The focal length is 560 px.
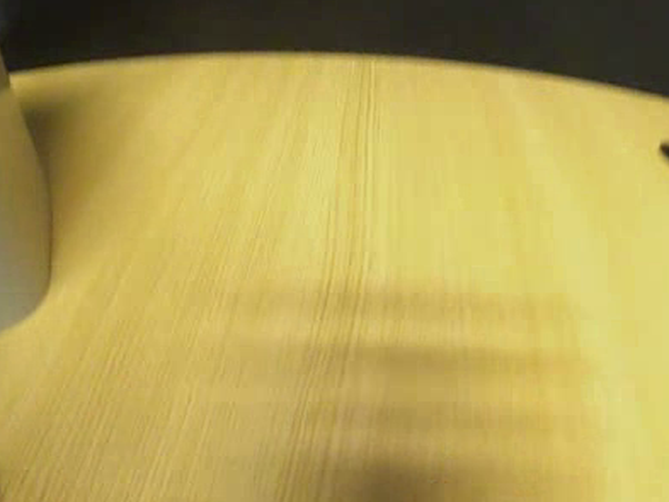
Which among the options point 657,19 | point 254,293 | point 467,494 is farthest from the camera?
point 657,19

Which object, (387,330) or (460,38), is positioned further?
(460,38)

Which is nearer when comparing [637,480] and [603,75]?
[637,480]

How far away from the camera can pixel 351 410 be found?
240 millimetres

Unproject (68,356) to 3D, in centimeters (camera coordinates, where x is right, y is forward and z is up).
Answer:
(-14.1, 26.3, -6.2)

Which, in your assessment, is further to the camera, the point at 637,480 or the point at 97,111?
the point at 97,111

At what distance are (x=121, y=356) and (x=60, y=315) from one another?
2.19 inches

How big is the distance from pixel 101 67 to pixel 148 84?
104 mm

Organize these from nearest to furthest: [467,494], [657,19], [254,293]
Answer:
[467,494] < [254,293] < [657,19]

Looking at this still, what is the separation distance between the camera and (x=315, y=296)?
292 mm

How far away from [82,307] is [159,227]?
0.080m

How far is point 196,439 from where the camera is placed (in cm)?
22.8

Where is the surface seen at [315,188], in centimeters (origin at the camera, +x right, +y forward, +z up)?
(-1.2, 36.7, 4.8)

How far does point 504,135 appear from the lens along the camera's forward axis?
1.388 feet

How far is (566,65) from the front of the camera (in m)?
0.505

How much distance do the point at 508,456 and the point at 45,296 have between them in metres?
0.274

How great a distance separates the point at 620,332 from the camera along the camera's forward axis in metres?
0.274

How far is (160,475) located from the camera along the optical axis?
8.40 inches

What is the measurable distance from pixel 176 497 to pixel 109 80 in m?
0.488

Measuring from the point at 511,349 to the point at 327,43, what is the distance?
41.2 cm

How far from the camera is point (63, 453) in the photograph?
21.9 centimetres

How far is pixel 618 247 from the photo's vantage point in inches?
12.76

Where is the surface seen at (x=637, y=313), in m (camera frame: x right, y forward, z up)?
(0.177, 0.284, -0.035)
